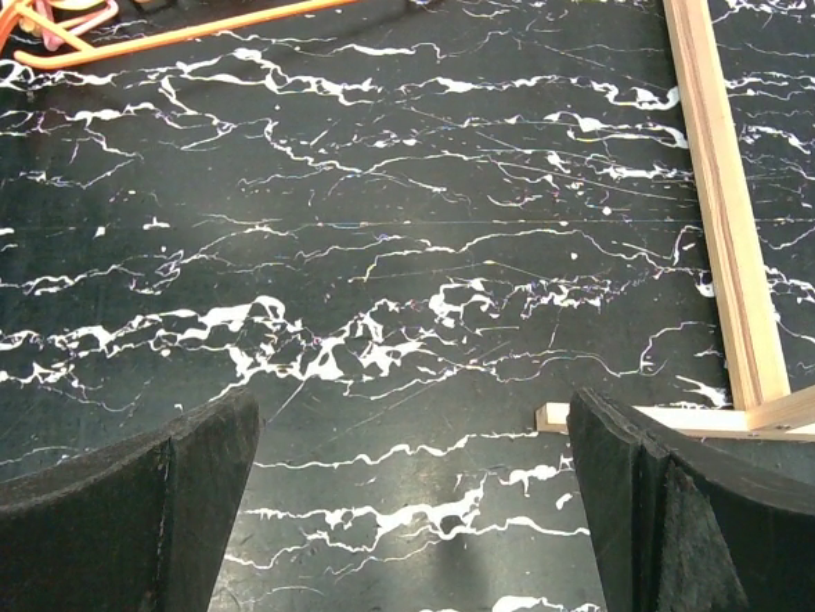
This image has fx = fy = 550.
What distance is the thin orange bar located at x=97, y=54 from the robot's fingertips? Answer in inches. 14.9
